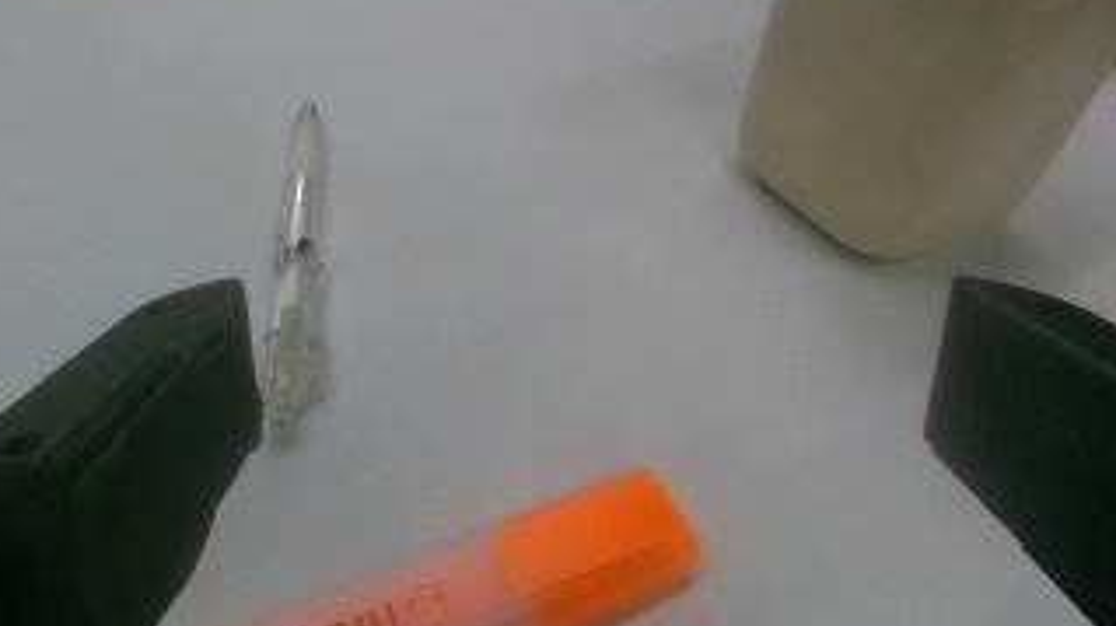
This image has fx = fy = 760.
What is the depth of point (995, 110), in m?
0.202
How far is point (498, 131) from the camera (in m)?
0.291
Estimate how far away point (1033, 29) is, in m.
0.186
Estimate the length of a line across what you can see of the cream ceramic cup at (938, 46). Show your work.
Actual size ≈ 9.4 cm
Edge pixels: (777, 0), (1093, 91)
Size in pixels = √((1093 − 777)² + (91 − 0)²) = 329 px
